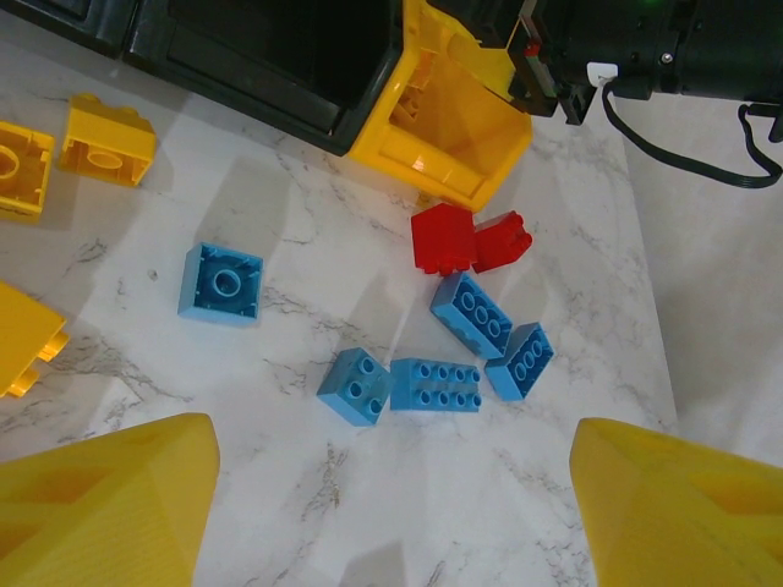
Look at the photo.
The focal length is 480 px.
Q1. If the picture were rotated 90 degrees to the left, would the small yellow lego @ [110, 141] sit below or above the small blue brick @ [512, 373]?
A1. below

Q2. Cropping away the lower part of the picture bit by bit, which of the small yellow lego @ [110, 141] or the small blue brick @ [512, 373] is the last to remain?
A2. the small yellow lego

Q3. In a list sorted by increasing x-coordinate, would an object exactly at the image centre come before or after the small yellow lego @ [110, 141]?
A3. after

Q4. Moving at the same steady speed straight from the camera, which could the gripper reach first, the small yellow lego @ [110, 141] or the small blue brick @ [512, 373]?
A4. the small yellow lego

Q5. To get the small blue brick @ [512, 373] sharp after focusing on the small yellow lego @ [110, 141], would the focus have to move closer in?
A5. no

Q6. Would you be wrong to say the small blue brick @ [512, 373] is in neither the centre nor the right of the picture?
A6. yes

